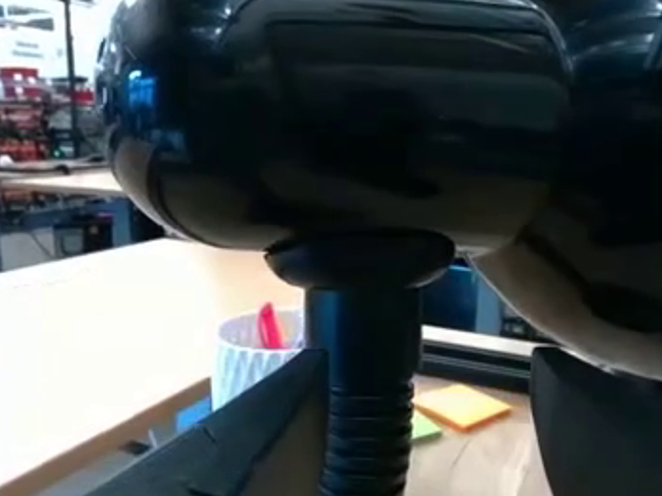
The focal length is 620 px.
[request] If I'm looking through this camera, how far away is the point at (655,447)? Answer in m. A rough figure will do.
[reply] approximately 0.07 metres
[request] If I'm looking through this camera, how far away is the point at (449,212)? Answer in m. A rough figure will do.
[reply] approximately 0.10 metres
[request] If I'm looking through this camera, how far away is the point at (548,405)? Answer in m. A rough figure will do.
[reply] approximately 0.09 metres
